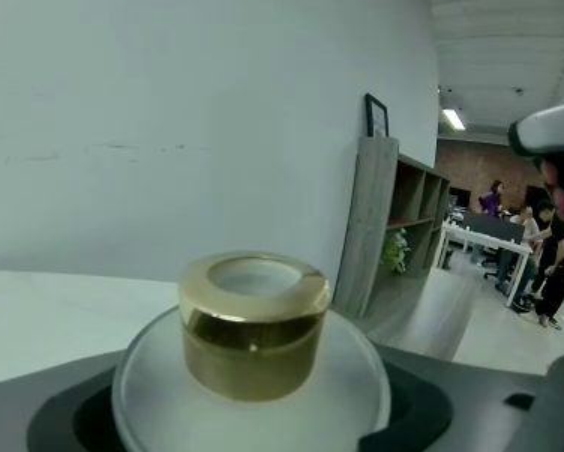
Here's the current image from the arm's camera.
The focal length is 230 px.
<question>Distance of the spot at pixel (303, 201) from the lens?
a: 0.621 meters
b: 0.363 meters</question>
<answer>a</answer>
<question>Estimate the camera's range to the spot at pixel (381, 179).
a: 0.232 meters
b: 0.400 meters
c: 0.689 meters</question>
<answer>c</answer>
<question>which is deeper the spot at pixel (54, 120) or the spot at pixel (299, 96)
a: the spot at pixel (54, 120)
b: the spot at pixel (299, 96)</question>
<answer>b</answer>
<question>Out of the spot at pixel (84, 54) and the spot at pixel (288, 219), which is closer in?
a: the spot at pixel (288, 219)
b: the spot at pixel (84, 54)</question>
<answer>b</answer>
